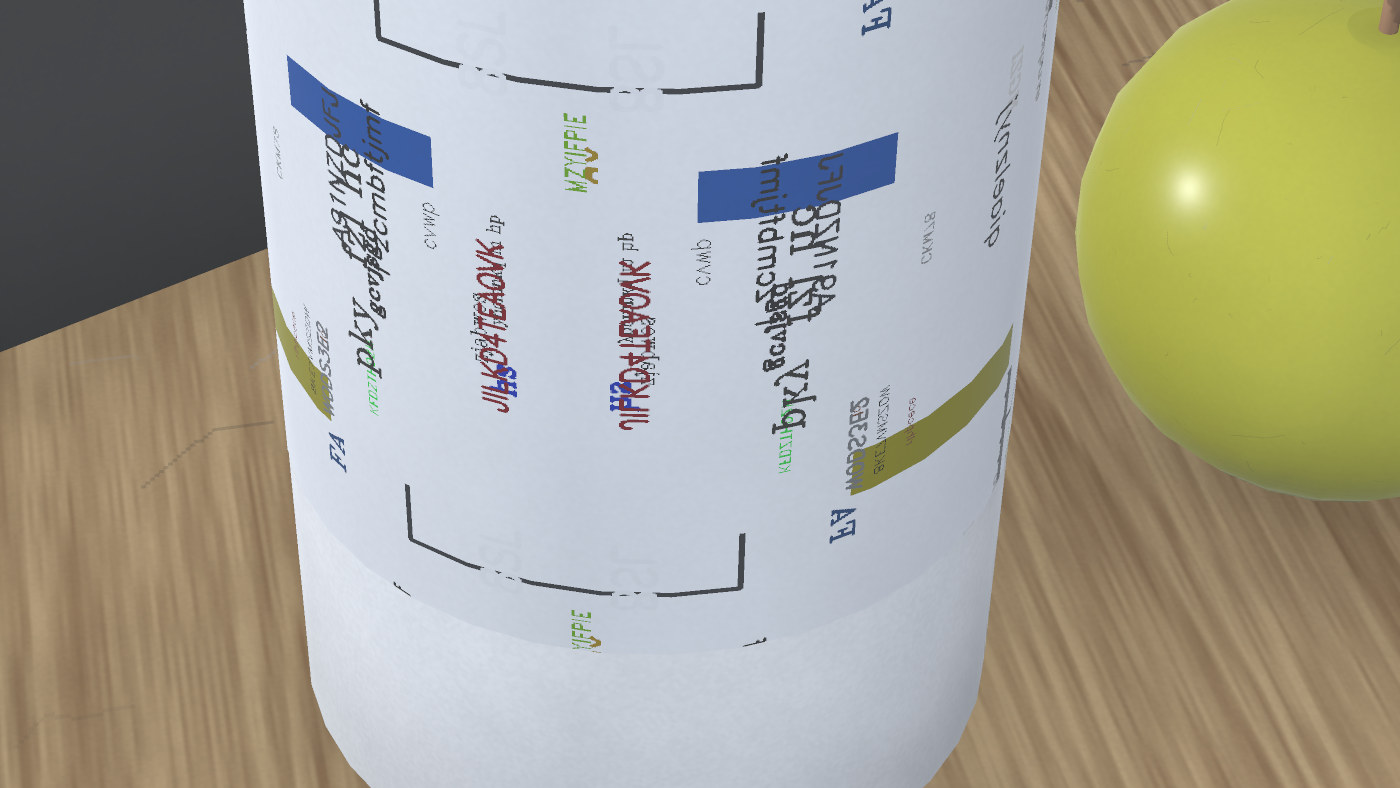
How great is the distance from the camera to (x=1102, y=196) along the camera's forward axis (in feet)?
1.267

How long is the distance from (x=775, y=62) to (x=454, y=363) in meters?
0.051

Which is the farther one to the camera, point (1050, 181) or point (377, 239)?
point (1050, 181)

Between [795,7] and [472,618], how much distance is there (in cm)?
8.8

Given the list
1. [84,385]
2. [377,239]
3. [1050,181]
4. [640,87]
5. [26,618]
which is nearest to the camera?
[640,87]

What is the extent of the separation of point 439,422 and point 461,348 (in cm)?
1.2

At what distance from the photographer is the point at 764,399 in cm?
30.3

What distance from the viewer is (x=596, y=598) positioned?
1.048 feet

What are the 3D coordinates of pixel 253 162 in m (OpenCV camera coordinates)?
(-0.066, -0.034, 0.434)

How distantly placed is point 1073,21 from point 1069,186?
47 mm

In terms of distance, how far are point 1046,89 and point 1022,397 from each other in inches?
4.41

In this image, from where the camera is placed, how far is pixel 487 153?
284 mm

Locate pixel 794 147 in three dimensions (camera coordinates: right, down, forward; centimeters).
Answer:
(0.9, -2.4, 28.3)

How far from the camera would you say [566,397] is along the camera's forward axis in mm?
302

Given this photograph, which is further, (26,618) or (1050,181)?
(1050,181)

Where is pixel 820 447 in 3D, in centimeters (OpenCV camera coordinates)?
(1.3, 0.6, 31.0)

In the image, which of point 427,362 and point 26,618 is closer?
point 427,362

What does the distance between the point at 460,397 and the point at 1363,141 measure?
125 millimetres

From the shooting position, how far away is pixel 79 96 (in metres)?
0.408

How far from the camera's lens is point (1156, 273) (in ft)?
1.231

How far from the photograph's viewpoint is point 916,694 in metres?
0.350

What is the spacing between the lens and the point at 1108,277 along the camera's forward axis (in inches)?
15.13

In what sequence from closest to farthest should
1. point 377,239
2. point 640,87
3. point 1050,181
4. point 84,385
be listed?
1. point 640,87
2. point 377,239
3. point 84,385
4. point 1050,181
